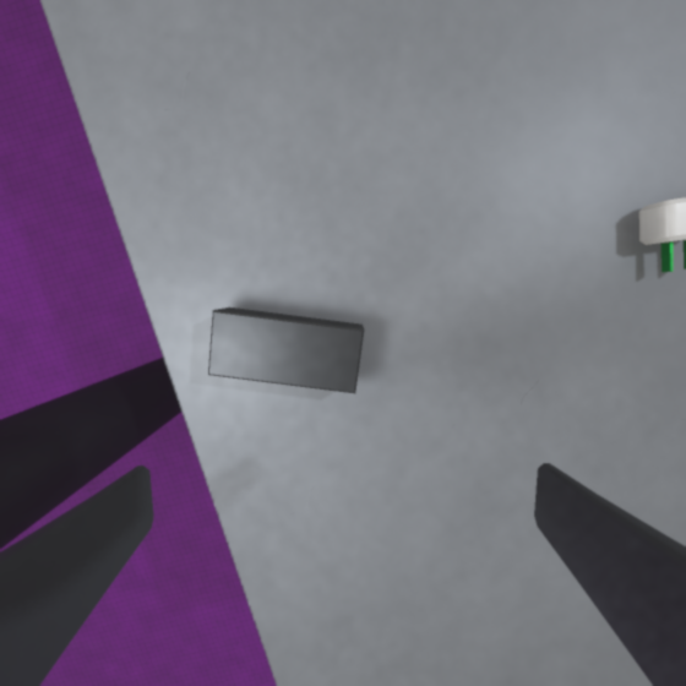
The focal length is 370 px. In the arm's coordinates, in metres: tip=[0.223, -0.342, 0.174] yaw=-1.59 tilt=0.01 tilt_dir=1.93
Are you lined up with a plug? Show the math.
Plug: at (664, 228)
Spot straight below the gripper: (345, 379)
Offset right in the image: about 0.174 m
Offset up in the image: about 0.083 m
Image right, in the arm's axes = (cos(yaw), sin(yaw)) = (cos(-1.59), sin(-1.59)) = (-0.019, -1.000)
Image up, in the arm's axes = (-sin(yaw), cos(yaw)) = (1.000, -0.019)
Move = offset right * image right + offset up * image up = 0.174 * (-0.019, -1.000) + 0.083 * (1.000, -0.019) = (0.080, -0.176) m
New position = tip + move = (0.223, -0.342) + (0.080, -0.176) = (0.303, -0.518) m
Distance to move = sqrt(0.080^2 + (-0.176)^2) = 0.193 m
Lined up (within 0.02 m)? 0.193 >= 0.02, so no
